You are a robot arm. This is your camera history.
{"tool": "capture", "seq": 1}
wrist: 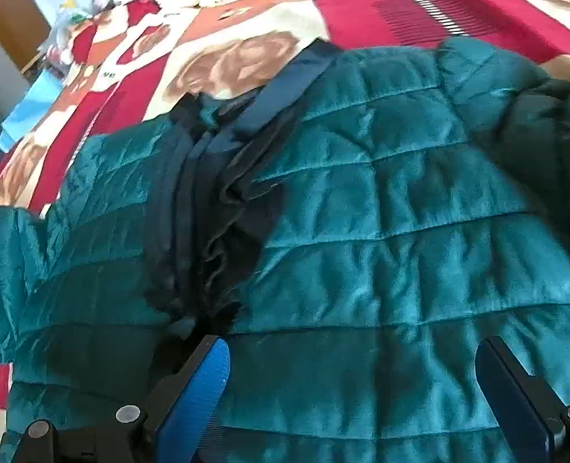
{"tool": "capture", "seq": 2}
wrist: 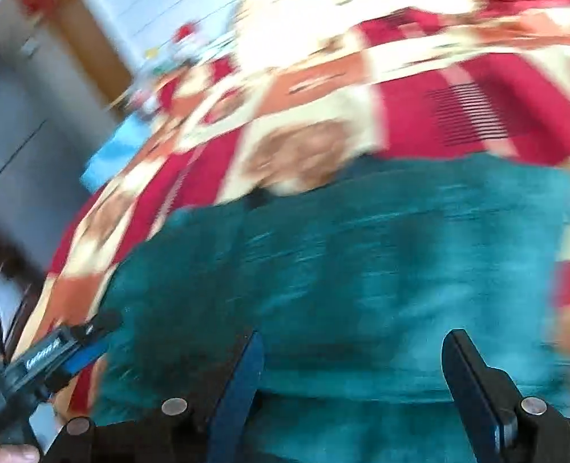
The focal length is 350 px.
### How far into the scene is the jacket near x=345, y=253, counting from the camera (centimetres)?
23.5 cm

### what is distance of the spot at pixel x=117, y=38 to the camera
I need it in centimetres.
130.8 cm

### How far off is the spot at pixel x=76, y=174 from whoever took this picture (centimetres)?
167.8 cm

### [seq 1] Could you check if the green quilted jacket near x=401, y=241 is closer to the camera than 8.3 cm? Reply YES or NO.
NO

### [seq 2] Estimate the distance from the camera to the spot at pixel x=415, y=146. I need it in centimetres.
38.2 cm

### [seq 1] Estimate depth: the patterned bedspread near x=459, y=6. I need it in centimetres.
32.7 cm

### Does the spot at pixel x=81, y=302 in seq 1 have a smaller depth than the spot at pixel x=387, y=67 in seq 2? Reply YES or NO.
YES

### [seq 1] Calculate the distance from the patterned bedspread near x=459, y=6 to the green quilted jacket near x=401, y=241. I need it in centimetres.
35.4 cm

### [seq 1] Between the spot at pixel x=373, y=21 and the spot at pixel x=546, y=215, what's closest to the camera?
the spot at pixel x=546, y=215

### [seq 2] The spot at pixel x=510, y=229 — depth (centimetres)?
18.3 cm

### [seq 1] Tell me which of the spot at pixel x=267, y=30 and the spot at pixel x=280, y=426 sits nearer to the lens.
the spot at pixel x=280, y=426

